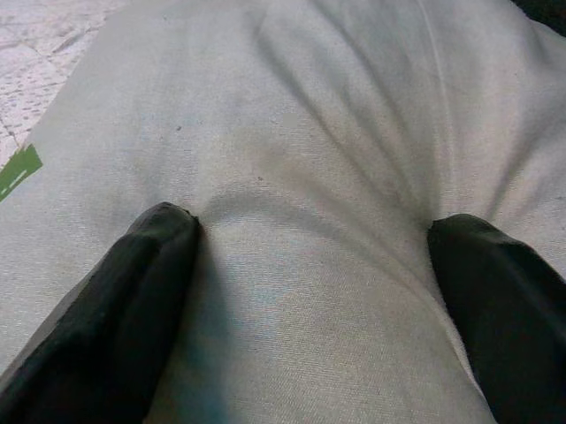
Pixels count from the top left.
What depth does the camera see the surface at (532, 49) at?
Approximately 0.123 m.

The surface at (137, 318) — depth?
Approximately 0.064 m.

Please report the distance between the lens and the surface at (167, 17).
Approximately 0.145 m.

In this picture, how far from the camera is the surface at (304, 217)?
Approximately 0.091 m.

Tell me how far into the scene the surface at (372, 85) sits, measured from the camera.
Approximately 0.115 m.

